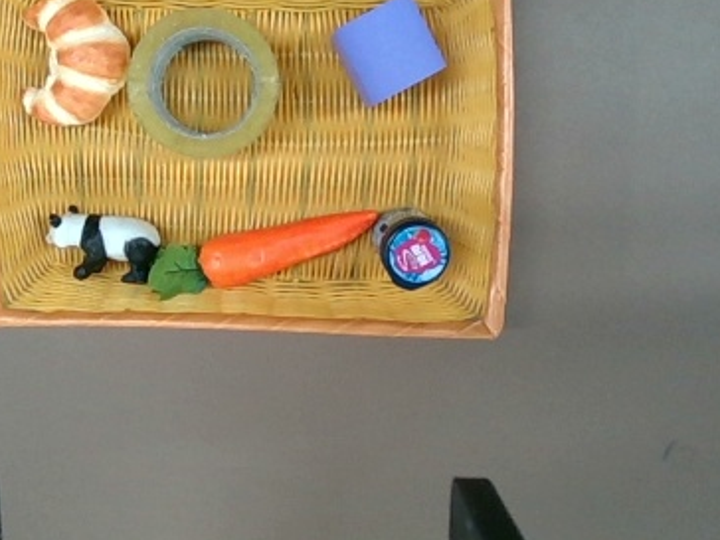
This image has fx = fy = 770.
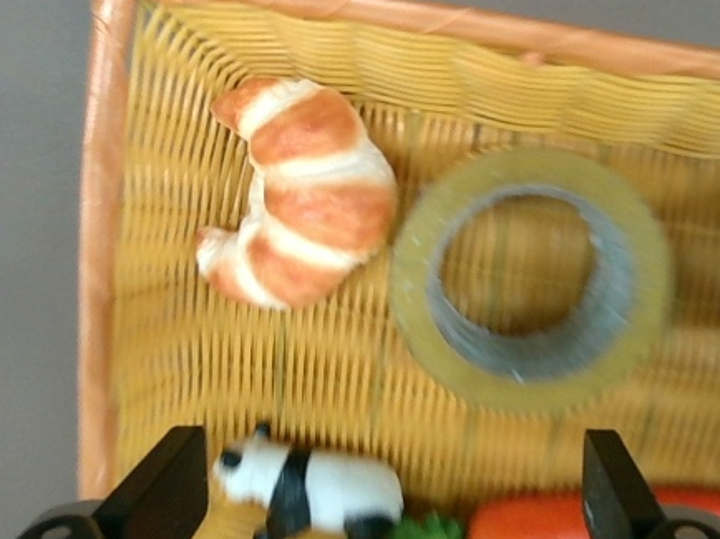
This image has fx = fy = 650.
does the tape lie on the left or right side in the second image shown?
Right.
